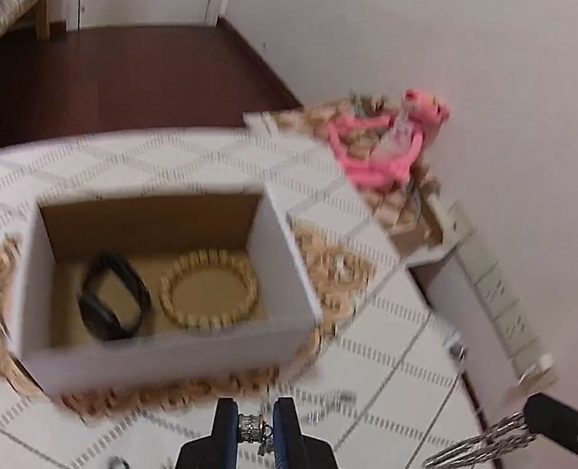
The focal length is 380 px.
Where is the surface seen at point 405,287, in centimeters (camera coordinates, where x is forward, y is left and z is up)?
(36.9, -11.9, -5.1)

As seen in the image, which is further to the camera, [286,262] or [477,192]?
[477,192]

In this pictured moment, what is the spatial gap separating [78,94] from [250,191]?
1369mm

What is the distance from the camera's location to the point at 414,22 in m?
0.835

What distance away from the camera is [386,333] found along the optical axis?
1.056ft

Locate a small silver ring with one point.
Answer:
(251,428)

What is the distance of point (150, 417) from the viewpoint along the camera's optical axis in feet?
0.702

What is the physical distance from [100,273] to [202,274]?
0.085 metres

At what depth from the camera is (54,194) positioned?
12.60 inches

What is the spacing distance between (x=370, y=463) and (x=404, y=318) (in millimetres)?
145

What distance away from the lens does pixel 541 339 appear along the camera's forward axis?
60.4cm

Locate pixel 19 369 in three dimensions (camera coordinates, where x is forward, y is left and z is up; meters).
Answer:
(0.202, 0.190, -0.087)

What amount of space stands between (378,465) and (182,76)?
1667mm

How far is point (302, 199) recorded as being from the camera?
0.412 meters

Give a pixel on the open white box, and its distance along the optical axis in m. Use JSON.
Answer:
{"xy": [163, 357], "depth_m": 0.197}

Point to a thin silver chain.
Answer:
(476, 446)

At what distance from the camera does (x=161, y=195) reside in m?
0.263

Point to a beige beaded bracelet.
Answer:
(209, 291)

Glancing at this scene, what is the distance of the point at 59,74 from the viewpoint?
1.360m

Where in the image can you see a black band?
(114,295)

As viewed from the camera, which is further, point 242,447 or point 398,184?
point 398,184
